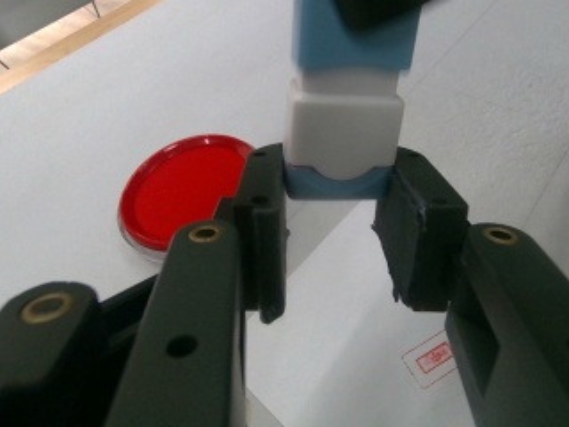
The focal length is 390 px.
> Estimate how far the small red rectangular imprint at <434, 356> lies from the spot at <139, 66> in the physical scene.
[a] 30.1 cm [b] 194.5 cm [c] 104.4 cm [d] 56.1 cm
a
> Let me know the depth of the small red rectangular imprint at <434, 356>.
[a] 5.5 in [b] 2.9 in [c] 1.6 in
a
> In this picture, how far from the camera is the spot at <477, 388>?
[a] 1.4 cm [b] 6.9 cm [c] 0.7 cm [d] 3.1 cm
b
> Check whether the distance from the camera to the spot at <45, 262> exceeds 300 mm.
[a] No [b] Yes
a
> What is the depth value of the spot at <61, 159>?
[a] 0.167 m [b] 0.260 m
b
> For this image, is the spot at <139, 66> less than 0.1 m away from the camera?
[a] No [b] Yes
a
